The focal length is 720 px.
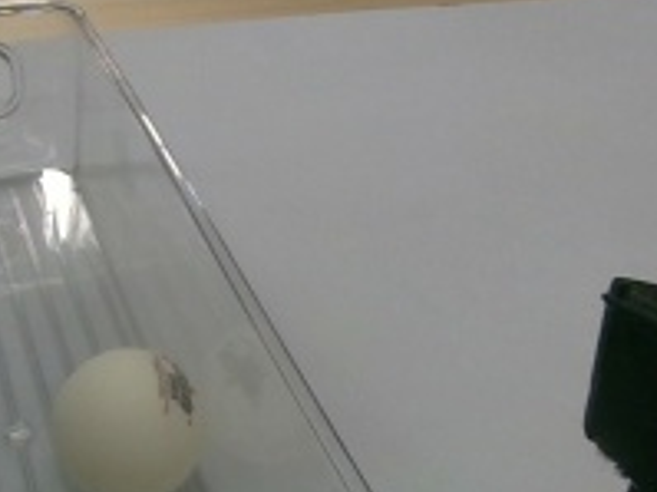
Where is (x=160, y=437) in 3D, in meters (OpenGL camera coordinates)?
(-0.040, -0.046, -0.166)

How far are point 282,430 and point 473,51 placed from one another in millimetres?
357

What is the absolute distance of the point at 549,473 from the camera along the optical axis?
9.29 inches

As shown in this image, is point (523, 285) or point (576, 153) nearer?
point (523, 285)

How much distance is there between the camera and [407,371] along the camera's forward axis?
254mm

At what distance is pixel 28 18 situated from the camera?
243 millimetres

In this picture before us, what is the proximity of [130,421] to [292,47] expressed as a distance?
11.63 inches

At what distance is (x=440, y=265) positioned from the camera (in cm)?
30.1

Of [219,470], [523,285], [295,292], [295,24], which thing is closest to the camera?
[219,470]

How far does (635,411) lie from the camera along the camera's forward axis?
0.282ft

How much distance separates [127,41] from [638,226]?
27.1cm

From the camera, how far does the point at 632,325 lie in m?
0.085

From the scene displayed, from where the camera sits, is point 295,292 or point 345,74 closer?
point 295,292

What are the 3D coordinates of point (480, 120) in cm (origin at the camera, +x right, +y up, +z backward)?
(7.7, 6.6, -39.9)

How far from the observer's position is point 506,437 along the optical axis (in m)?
0.243

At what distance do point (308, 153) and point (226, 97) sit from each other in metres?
0.057

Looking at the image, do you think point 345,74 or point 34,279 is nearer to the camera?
point 34,279

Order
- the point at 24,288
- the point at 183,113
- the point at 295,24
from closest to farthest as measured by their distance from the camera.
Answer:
1. the point at 24,288
2. the point at 183,113
3. the point at 295,24

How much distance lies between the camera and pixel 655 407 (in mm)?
83

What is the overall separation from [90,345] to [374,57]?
265mm

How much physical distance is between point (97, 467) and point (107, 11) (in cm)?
36.0

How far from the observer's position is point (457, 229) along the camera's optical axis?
0.323 metres

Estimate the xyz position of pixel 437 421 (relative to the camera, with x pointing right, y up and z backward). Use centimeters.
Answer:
(3.4, -5.7, -24.1)
